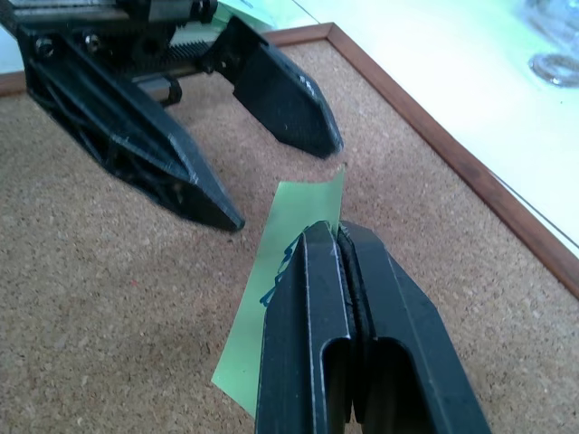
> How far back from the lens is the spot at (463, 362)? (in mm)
139 mm
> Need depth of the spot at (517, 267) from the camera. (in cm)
16.9 cm
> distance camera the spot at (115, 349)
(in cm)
12.8 cm
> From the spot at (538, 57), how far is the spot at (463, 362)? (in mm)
303 mm
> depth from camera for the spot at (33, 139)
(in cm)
17.9 cm
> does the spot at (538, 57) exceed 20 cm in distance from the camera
yes
